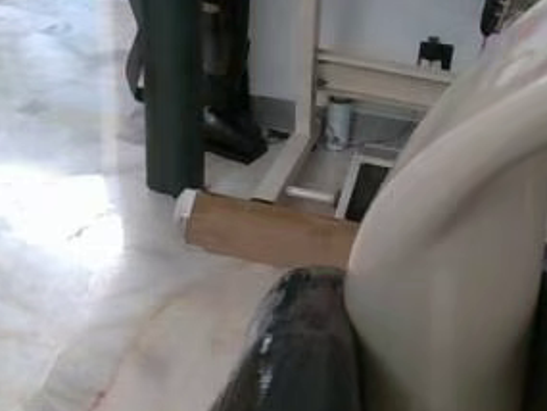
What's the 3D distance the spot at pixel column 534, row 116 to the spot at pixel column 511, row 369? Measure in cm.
About 3.2cm.

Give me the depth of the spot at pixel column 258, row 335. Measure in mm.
About 76mm.

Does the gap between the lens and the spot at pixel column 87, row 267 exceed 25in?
Yes.

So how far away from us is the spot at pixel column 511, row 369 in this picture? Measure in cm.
About 8.0cm.

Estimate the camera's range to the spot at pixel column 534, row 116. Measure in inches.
About 2.4in.

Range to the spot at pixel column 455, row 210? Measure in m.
About 0.067m.

